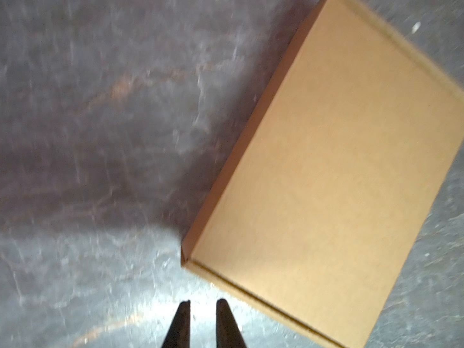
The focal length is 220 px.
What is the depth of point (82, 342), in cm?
16.6
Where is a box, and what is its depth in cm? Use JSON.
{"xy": [302, 235], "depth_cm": 14.4}
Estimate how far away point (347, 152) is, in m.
0.149
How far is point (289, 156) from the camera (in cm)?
14.3
